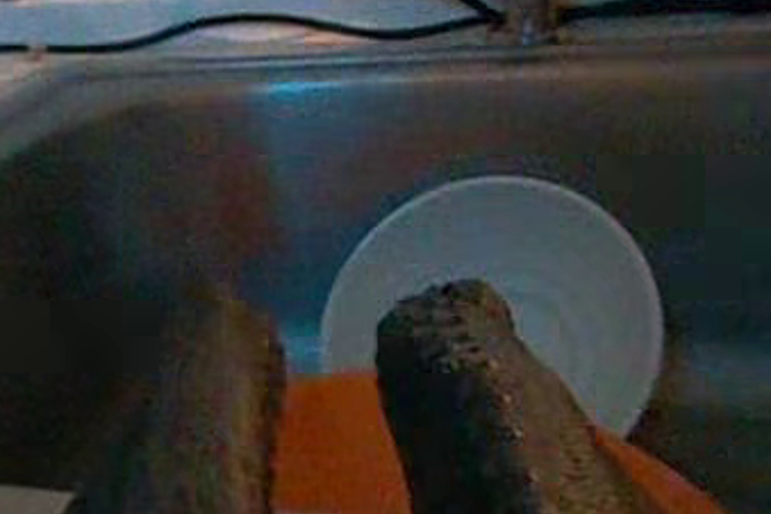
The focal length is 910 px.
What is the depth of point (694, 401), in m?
0.477
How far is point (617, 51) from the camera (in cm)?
48.2
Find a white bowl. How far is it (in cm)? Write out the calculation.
Pixel: (574, 276)
Edges: (348, 258), (662, 323)
Span in pixels = sqrt((662 - 348)^2 + (323 - 258)^2) = 321 px
Real span ≈ 15.6 cm
Distance = focal length * real span / span in pixels = 910 * 15.6 / 321 = 44.2 cm
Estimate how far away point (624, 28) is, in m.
0.508
